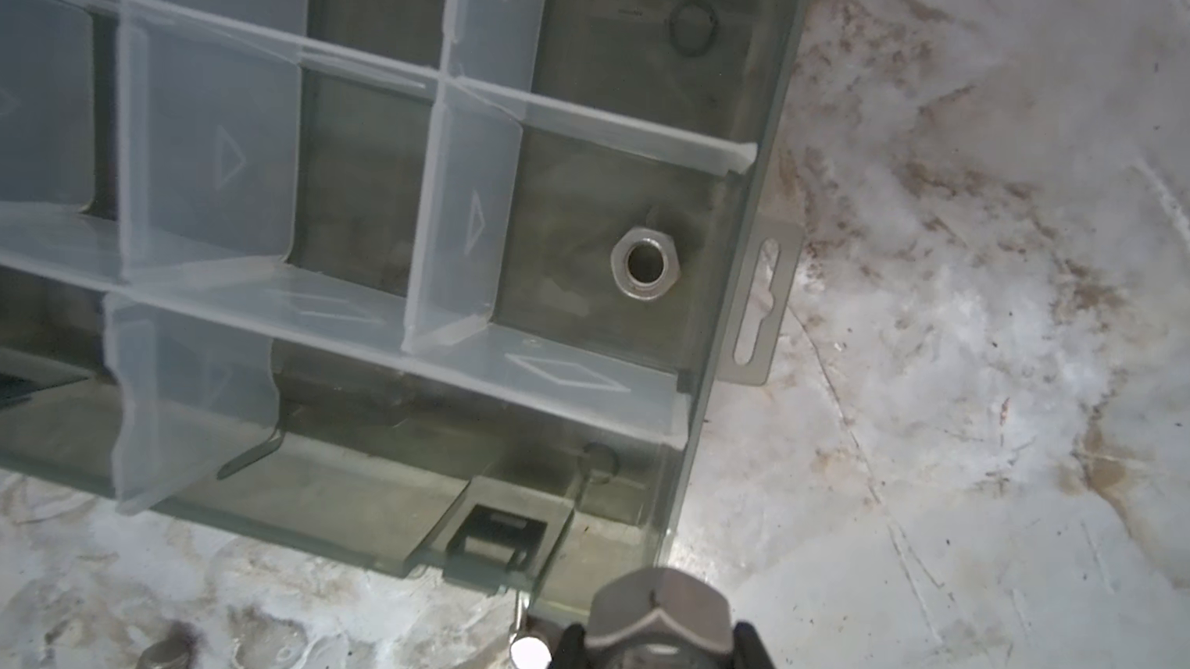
Q1. Tell me how wide the hex nut at (642, 260) is.
A. 2.2 cm
B. 1.1 cm
C. 0.5 cm
A1. A

